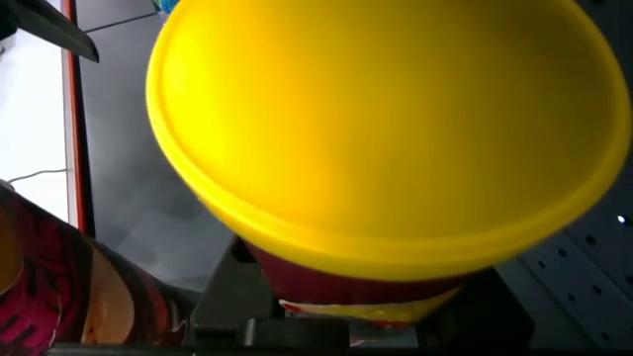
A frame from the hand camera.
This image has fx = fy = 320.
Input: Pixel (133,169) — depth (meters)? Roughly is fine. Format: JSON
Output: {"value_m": 0.28}
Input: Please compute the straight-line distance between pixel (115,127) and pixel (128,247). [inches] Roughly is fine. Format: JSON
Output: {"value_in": 5}
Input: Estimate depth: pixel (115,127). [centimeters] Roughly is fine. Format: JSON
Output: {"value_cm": 31}
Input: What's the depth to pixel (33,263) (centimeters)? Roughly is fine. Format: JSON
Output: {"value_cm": 12}
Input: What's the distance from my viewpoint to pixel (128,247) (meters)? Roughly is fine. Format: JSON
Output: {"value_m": 0.24}
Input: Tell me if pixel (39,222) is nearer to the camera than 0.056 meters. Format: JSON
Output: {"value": false}
